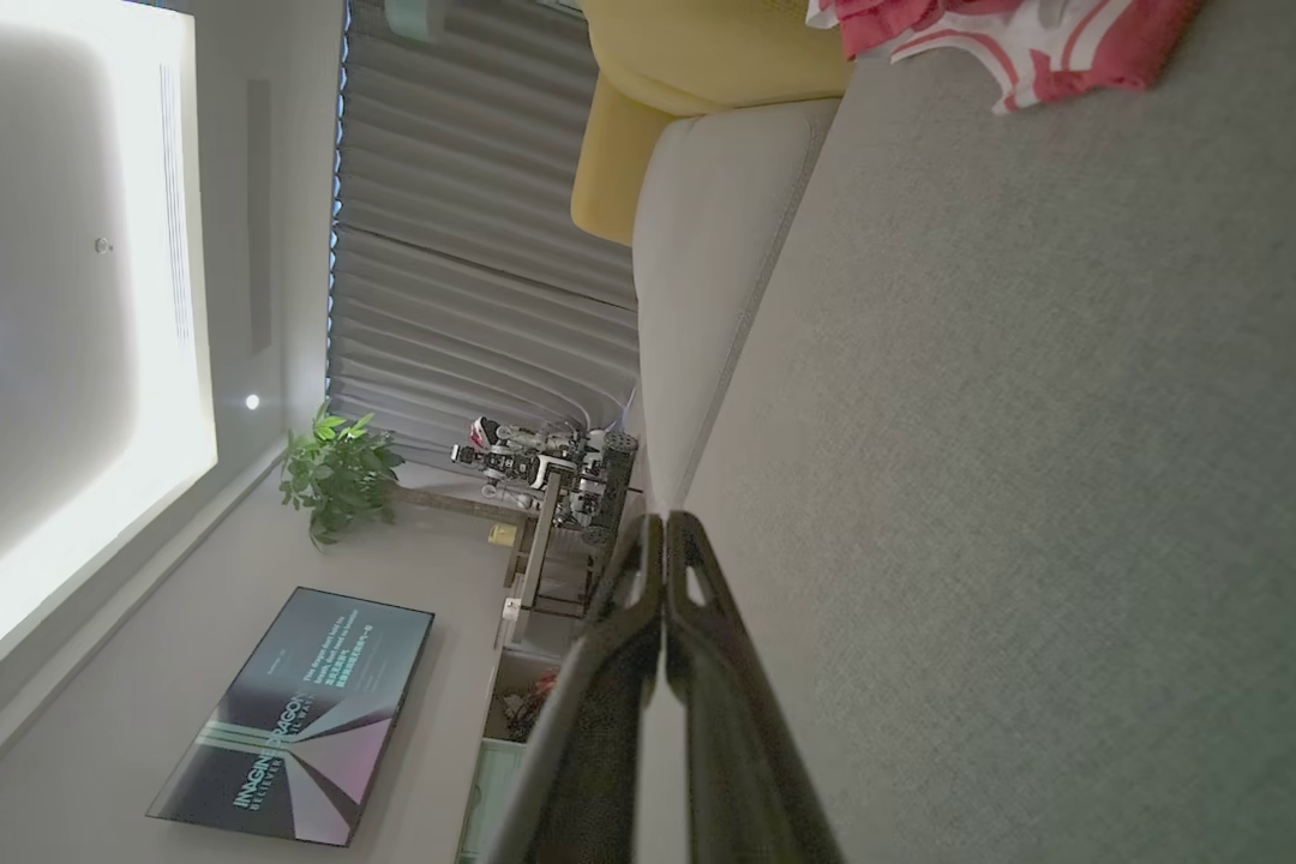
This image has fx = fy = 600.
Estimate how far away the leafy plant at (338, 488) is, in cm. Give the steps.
Physical size ≈ 73.4 cm
Opposite edges: (329, 543), (349, 422)
Apparent size = √((349 − 329)² + (543 − 422)²) = 123 px
Depth = focal length × physical size / apparent size = 600 × 73.4 / 123 = 358.0 cm
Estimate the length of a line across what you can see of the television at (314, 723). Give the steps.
Physical size ≈ 72.5 cm
Opposite edges: (226, 691), (384, 749)
Apparent size = √((384 − 226)² + (749 − 691)²) = 168 px
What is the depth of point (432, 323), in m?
4.107
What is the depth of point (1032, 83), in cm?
20.0
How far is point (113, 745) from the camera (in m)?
2.245
